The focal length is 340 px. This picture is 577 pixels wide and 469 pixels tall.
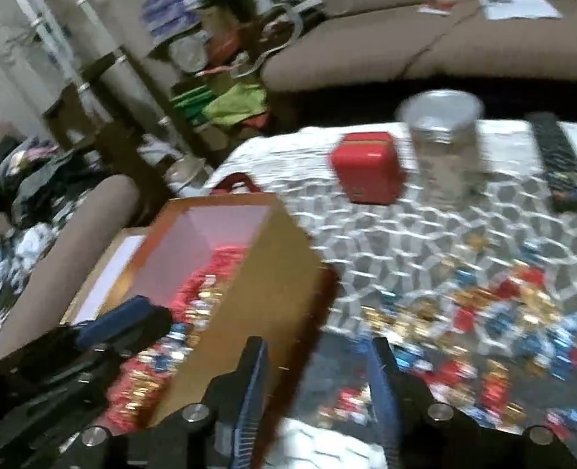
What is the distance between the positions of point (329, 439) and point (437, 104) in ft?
1.11

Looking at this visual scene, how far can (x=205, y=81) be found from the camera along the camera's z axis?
1486 mm

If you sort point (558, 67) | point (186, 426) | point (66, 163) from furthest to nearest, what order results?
point (66, 163), point (558, 67), point (186, 426)

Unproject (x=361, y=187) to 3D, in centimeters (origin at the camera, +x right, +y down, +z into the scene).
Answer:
(8.6, -5.6, 40.4)

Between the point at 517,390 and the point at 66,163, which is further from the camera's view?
the point at 66,163

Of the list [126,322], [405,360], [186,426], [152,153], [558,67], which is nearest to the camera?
[186,426]

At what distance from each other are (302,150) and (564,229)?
1.413 ft

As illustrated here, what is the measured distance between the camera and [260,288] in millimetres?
257

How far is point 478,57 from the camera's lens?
693 mm

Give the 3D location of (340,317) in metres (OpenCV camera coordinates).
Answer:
(0.051, 0.083, 0.333)

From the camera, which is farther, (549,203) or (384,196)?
(384,196)

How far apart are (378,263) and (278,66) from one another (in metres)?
0.97

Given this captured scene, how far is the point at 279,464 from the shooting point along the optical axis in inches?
9.96

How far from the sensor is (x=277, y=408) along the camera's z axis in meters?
0.28

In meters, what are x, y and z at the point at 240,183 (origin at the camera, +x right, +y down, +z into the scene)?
(-0.084, -0.088, 0.594)

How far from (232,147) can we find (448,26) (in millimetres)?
1162

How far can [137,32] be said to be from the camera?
1.58m

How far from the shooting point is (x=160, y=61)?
1.73 metres

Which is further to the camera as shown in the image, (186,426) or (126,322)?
(126,322)

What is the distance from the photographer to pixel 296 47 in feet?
3.71

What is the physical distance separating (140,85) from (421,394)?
1.48 m

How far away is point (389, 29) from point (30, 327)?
1384 millimetres

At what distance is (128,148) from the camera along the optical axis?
989 mm
